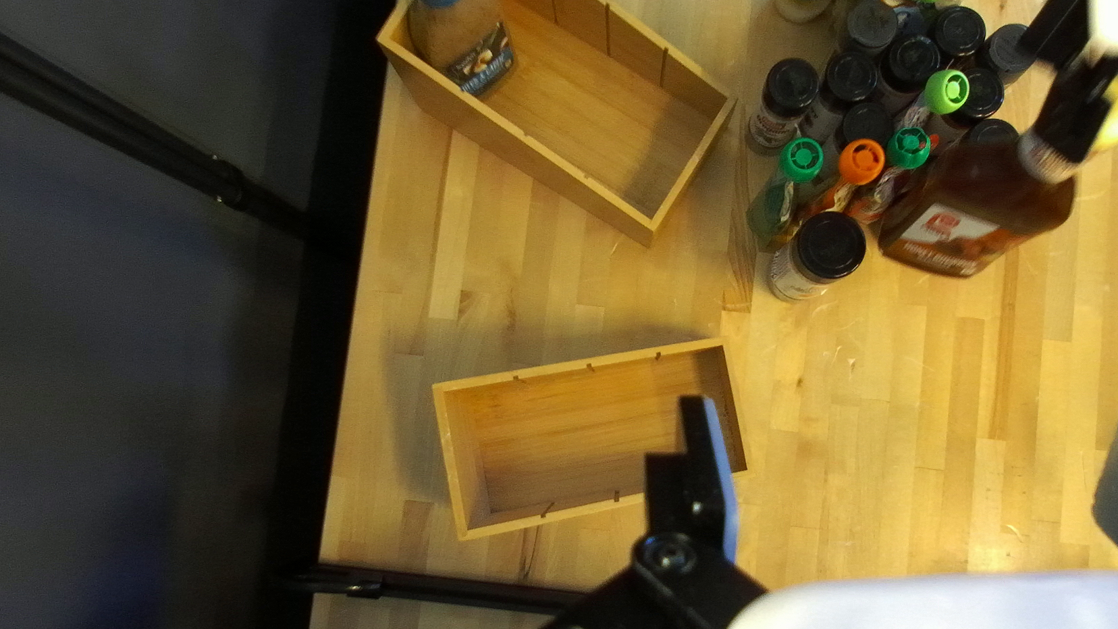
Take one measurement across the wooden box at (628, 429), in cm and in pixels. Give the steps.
Physical size ≈ 26.2 cm
Opposite edges: (445, 462), (735, 410)
Size in the image = √((735 - 445)² + (462 - 410)²) = 295 px
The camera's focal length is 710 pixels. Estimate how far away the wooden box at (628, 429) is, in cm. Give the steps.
Distance from the camera = focal length · physical size / size in the image = 710 · 26.2 / 295 = 63.1 cm
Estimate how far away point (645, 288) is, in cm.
68.8
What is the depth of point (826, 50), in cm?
70.4
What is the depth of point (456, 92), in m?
0.58
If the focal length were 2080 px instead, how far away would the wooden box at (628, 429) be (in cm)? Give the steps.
Distance from the camera = focal length · physical size / size in the image = 2080 · 26.2 / 295 = 184.7 cm
